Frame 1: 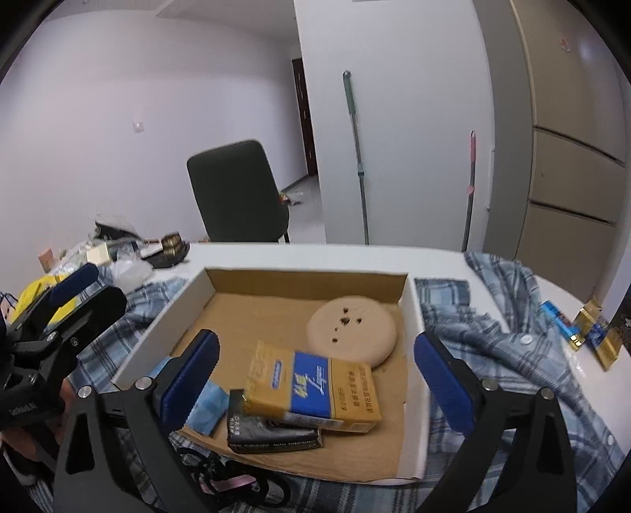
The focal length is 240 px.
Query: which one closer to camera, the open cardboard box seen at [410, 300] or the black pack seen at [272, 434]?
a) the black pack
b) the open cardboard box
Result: a)
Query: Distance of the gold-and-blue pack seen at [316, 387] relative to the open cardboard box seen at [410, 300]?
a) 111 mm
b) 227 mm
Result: a)
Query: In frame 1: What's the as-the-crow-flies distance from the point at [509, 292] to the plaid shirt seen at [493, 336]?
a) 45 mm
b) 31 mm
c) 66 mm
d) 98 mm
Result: d)
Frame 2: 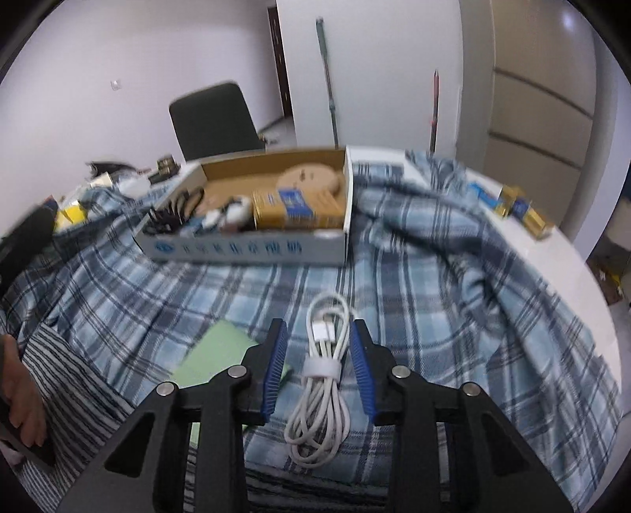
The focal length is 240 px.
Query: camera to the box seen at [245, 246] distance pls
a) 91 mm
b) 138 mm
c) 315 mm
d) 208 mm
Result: d)
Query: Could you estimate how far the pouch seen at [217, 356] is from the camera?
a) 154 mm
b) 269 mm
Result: a)
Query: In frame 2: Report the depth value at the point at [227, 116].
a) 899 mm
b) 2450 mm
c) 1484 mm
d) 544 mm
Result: a)
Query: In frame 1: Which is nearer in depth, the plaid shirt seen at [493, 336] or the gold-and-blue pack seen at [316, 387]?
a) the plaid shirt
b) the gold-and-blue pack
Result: b)
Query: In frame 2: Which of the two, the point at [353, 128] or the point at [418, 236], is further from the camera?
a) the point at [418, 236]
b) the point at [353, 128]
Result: b)
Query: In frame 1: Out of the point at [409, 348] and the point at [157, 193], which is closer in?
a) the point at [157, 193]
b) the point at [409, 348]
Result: b)
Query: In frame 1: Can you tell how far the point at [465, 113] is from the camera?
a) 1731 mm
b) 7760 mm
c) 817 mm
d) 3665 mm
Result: c)
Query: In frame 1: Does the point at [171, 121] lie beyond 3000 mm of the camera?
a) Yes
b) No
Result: b)
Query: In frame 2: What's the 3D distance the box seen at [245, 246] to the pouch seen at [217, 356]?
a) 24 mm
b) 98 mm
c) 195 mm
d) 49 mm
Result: b)
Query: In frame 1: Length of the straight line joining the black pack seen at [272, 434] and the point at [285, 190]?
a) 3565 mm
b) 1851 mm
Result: a)
